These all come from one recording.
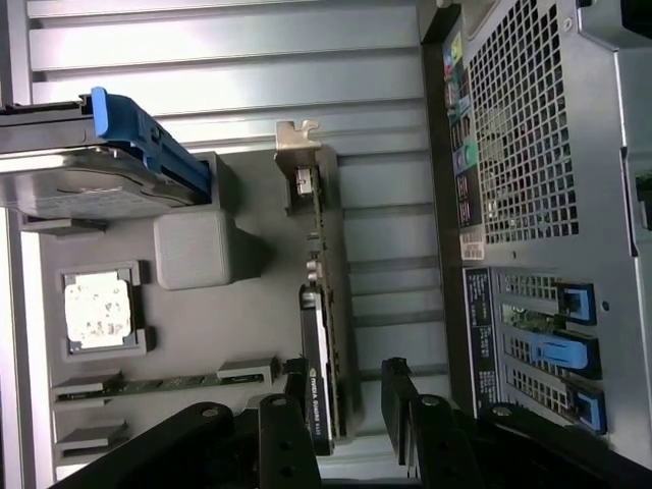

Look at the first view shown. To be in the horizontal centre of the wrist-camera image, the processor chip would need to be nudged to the right.
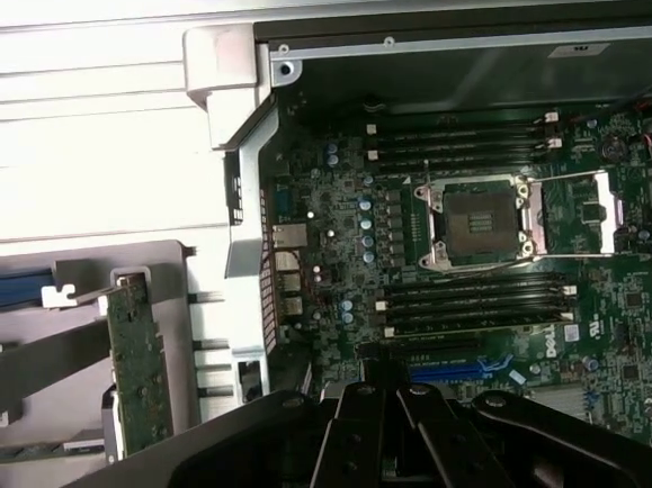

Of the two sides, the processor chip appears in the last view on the right.
